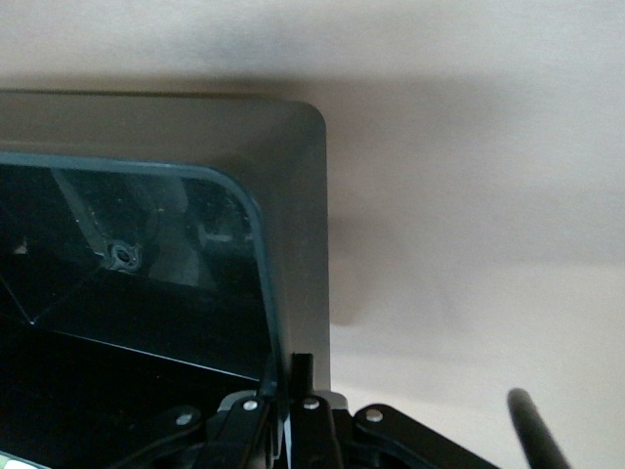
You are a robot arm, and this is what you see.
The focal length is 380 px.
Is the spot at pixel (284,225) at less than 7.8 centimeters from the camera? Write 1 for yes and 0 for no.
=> 0
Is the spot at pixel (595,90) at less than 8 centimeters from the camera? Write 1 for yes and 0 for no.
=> 0
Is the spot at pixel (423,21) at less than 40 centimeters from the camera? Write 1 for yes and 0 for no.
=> 1
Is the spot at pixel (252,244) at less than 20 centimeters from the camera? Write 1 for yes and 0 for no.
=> 0
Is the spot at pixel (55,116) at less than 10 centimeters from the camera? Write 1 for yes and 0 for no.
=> 0
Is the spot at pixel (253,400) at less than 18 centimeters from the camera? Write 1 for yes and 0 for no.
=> 1
